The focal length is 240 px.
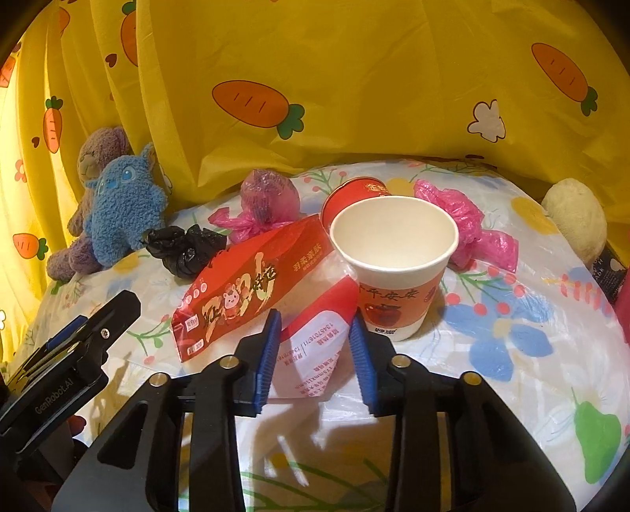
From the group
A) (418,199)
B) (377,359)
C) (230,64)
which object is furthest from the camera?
(230,64)

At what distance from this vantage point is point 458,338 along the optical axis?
0.144 meters

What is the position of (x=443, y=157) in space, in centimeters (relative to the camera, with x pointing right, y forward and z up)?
(20.2, 31.3, 15.5)

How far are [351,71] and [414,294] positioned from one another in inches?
11.13

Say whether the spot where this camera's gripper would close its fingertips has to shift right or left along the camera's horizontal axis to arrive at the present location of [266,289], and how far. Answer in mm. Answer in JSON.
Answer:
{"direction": "left", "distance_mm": 27}

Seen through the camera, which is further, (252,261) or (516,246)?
(516,246)

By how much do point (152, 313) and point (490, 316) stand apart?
33.5cm

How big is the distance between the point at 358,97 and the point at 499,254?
0.253 m

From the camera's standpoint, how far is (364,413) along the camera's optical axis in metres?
0.123

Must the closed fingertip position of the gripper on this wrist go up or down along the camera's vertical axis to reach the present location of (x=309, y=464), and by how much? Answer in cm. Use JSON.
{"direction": "down", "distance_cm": 8.2}

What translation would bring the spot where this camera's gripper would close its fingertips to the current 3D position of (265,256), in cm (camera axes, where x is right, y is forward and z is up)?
(-2.9, 1.2, 3.7)

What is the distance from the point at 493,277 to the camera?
6.70 inches

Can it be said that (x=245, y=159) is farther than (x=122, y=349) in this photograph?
Yes

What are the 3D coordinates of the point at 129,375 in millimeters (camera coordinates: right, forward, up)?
(-179, 166, -115)

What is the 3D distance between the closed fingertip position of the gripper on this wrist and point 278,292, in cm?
2.6

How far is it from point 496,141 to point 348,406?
349 millimetres

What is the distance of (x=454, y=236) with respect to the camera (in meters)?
0.112

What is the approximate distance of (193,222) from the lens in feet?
1.227

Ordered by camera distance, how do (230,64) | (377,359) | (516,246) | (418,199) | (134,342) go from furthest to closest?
(230,64) > (134,342) > (516,246) > (418,199) > (377,359)

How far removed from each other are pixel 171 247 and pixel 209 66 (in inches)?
12.18

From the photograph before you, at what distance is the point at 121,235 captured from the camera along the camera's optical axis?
33.7 cm

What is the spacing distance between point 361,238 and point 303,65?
0.295 meters

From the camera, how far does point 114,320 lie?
0.302ft

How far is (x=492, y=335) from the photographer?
0.136 metres

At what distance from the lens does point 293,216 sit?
0.286 m

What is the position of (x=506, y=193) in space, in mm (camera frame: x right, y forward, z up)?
(252, 235, 84)

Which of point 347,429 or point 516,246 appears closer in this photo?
point 347,429
